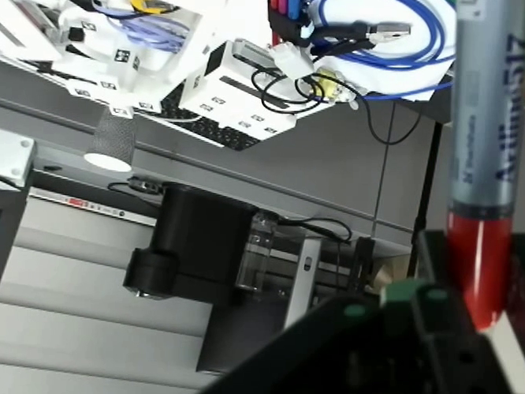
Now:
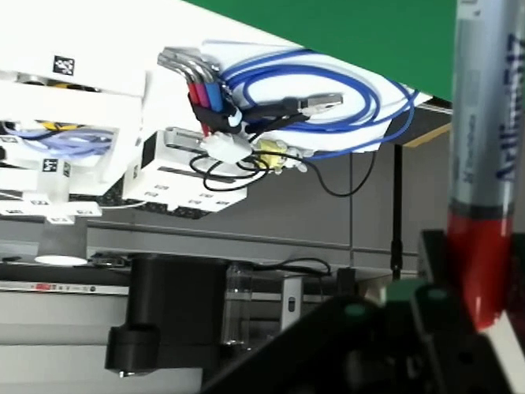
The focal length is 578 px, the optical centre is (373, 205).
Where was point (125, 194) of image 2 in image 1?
[182, 104]
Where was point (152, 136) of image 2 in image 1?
[220, 46]
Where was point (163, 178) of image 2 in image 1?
[222, 90]
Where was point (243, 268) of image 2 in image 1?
[269, 219]
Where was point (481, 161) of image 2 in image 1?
moved
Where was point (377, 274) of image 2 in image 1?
[396, 251]
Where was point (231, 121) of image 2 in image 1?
[303, 32]
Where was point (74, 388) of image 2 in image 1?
[88, 304]
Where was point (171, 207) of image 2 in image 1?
[221, 126]
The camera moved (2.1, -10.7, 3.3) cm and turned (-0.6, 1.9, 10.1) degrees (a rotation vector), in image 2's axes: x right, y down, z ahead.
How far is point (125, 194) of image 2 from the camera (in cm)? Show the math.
Same point in image 1: (182, 104)
Lens distortion: small
Corrected for the turn = (182, 104) rotated by (0.6, -1.9, -10.1) degrees = (145, 134)
Disparity in y = 134 - 194 = -60 px
Pixels from centre = 134 - 205 = -71 px
Depth = (focal length * move down - pixels from centre * move ahead) / disparity = (578 * (-10.7) - (-71) * 3.3) / (-60) = (-6184.6 - (-234.3)) / (-60) = -5950.3 / (-60) = 99.2 cm
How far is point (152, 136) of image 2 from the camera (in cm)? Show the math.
Same point in image 1: (220, 46)
Lens distortion: small
Corrected for the turn = (220, 46) rotated by (0.6, -1.9, -10.1) degrees = (172, 69)
Disparity in y = 69 - 136 = -67 px
Pixels from centre = 69 - 205 = -136 px
Depth = (focal length * move down - pixels from centre * move ahead) / disparity = (578 * (-10.7) - (-136) * 3.3) / (-67) = (-6184.6 - (-448.8)) / (-67) = -5735.8 / (-67) = 85.6 cm
